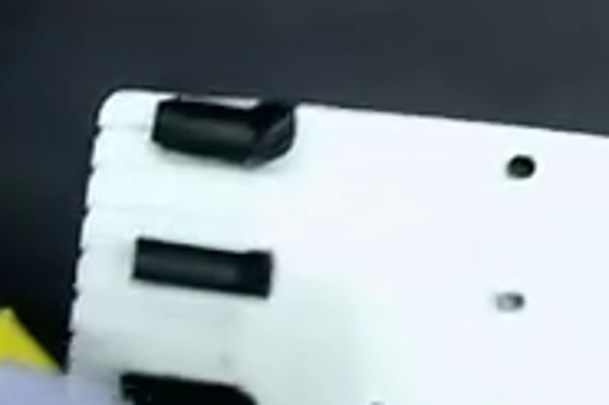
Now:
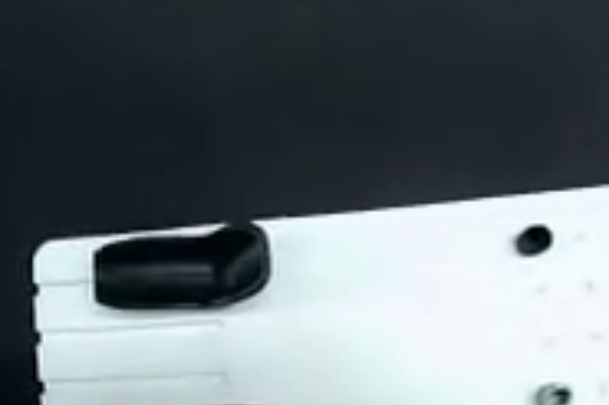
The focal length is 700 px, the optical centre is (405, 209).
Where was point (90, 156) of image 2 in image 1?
[168, 28]
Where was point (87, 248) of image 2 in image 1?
[151, 100]
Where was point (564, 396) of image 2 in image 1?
[520, 303]
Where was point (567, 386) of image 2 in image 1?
[524, 296]
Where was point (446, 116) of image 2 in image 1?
[472, 50]
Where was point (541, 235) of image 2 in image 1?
[527, 164]
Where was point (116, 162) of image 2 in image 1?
[189, 37]
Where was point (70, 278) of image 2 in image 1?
[131, 123]
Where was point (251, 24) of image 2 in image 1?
out of view
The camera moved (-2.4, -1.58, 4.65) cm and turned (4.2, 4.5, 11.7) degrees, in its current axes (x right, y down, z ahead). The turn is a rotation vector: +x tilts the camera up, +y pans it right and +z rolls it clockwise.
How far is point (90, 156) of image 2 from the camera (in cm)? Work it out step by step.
Match in image 1: (168, 28)
Lens distortion: too large to triangulate
Depth ~ 27.1 cm
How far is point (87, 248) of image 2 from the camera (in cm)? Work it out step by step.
Match in image 1: (151, 100)
Lens distortion: too large to triangulate
Depth ~ 25.7 cm
